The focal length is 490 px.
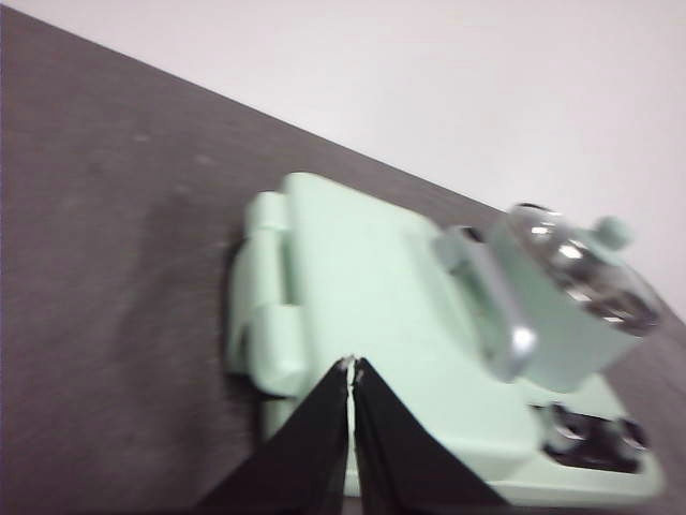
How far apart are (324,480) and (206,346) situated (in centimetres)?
28.2

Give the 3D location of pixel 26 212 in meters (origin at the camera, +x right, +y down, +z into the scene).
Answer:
(-0.235, -0.033, 0.353)

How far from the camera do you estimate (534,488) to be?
324 mm

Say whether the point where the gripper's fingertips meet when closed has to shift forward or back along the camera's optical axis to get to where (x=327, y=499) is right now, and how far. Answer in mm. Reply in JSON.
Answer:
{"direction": "back", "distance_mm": 35}

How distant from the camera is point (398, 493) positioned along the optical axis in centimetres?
6.9

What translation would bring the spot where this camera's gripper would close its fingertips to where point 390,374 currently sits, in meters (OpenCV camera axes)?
(0.022, 0.038, 0.159)

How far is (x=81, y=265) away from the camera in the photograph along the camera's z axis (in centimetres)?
34.3

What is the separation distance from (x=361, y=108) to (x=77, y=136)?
410 mm

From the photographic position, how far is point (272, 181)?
571 millimetres

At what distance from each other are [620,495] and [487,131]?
58.4 cm

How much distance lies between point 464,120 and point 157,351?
62.3cm

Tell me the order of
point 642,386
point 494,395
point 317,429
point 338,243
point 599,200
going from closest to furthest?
point 317,429, point 494,395, point 338,243, point 642,386, point 599,200

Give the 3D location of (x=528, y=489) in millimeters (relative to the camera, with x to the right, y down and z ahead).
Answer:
(117, 153, 323)

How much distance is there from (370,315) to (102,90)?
42.1 cm

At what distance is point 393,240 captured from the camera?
0.410 m

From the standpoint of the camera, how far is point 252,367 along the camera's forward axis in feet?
0.909

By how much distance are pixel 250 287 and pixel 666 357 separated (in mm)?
721

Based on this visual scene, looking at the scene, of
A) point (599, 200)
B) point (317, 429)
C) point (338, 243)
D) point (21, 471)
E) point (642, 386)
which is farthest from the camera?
point (599, 200)

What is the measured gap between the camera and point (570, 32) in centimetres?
72.0

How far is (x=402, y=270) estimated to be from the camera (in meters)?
0.379

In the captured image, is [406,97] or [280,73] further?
[406,97]

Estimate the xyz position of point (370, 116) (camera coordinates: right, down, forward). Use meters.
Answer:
(0.030, -0.218, 0.749)

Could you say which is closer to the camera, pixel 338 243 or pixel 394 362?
pixel 394 362

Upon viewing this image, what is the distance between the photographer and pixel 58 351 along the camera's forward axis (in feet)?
0.948

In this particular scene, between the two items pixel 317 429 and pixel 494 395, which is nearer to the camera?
pixel 317 429

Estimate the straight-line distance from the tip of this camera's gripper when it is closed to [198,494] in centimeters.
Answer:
19.6

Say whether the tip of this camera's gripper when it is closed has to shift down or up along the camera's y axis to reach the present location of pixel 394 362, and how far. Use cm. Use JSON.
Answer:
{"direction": "down", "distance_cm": 3.3}
